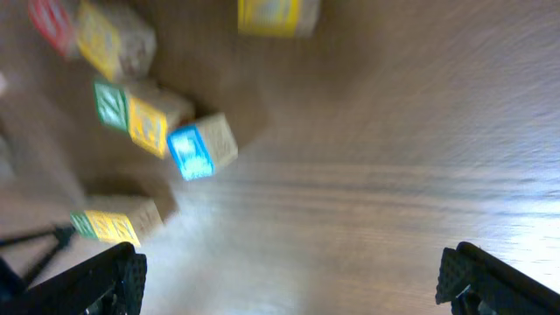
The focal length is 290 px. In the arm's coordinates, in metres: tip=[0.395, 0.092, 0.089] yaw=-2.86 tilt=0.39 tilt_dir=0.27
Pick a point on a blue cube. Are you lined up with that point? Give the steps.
Blue cube: pixel (199, 149)
Going straight down, the gripper lands at: (337, 154)
Error right in the picture: about -0.080 m
Error up in the picture: about 0.002 m
Picture right, in the arm's axes = (cos(yaw), sin(yaw)) = (cos(-2.86), sin(-2.86)) = (-0.961, -0.278)
Picture up, in the arm's axes = (-sin(yaw), cos(yaw)) = (0.278, -0.961)
Move = error right * picture right + error up * picture up = -0.080 * (-0.961, -0.278) + 0.002 * (0.278, -0.961) = (0.077, 0.020) m
Target = tip + move = (0.395, 0.092) + (0.077, 0.020) = (0.472, 0.112) m
Length of the move = sqrt(0.077^2 + 0.020^2) = 0.080 m
Lined up (within 0.02 m)? 0.080 >= 0.02, so no
